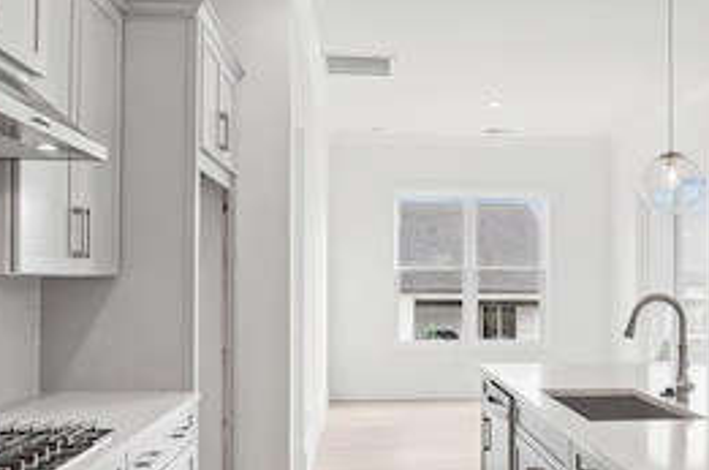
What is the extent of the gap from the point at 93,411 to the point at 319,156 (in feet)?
15.9

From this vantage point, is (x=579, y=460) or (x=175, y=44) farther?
(x=175, y=44)

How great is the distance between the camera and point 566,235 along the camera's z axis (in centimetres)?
953

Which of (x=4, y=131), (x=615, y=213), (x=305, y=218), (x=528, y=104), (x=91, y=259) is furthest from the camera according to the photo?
(x=615, y=213)

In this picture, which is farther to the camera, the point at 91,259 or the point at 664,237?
the point at 664,237

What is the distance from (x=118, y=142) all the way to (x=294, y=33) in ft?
5.89

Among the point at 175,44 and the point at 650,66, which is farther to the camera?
the point at 650,66

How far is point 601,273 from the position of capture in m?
9.52

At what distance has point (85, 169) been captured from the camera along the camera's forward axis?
3131 mm

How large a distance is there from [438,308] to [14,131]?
25.2 feet

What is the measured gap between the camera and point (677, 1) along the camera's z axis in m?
5.01

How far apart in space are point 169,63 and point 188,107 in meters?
0.19

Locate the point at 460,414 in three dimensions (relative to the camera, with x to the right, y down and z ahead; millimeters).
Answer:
(1069, 1791, 8184)

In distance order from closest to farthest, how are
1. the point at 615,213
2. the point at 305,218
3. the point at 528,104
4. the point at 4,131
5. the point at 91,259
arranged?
the point at 4,131 → the point at 91,259 → the point at 305,218 → the point at 528,104 → the point at 615,213

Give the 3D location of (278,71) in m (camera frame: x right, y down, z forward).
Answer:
(-0.38, -0.85, 4.70)

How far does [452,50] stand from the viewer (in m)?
6.15

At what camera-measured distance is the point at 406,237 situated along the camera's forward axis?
9613mm

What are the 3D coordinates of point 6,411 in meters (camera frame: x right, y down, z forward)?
(-1.15, 0.60, 2.90)

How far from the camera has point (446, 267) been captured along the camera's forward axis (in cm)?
955

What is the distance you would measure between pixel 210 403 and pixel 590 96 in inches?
184

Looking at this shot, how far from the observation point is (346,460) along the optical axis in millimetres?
6098

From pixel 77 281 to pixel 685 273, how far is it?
19.1 ft

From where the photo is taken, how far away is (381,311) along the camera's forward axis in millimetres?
9408
